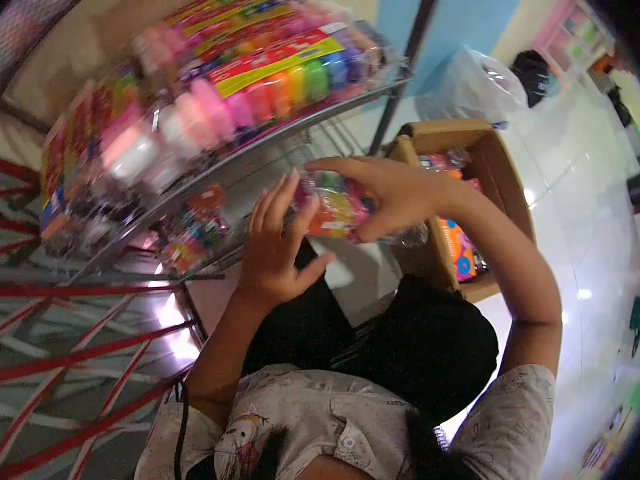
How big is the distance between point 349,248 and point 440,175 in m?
0.606

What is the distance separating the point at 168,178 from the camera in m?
0.200

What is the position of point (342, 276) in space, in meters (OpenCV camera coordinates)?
(0.059, 0.097, 0.647)

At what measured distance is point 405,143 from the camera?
1.527 feet

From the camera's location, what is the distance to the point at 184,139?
15.0cm

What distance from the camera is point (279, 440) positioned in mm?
178

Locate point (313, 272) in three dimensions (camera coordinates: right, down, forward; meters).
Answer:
(-0.007, 0.037, 0.280)

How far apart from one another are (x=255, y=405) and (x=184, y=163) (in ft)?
0.859

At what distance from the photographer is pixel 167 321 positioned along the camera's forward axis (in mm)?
644

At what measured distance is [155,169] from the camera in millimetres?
178

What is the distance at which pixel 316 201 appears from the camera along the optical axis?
9.23 inches

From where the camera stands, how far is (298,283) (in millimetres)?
281

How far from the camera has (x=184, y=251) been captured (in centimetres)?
39.2

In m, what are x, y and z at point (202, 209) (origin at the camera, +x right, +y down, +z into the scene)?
(-0.205, -0.054, 0.395)
